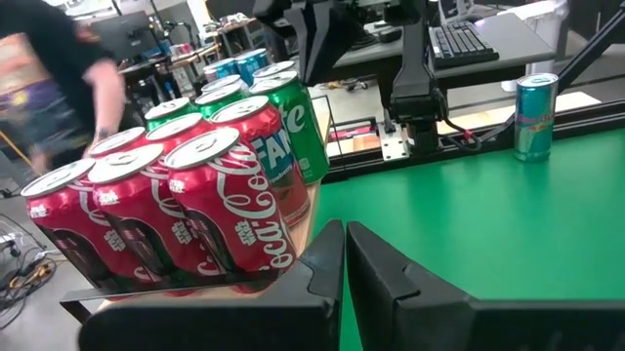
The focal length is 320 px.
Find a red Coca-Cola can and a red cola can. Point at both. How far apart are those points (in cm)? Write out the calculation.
Red Coca-Cola can: pixel (133, 198), depth ≈ 21.7 cm
Red cola can: pixel (220, 186), depth ≈ 20.0 cm
Gap in the image plane ≈ 6.6 cm
Depth gap = 21.7 - 20.0 = 1.7 cm
Distance = √(gap in the image plane² + depth gap²) = √(6.6² + 1.7²) = 6.8 cm
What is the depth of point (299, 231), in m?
0.30
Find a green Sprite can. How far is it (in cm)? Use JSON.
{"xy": [280, 87], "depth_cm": 31.4}
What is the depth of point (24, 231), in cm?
287.1
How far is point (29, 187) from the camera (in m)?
0.25
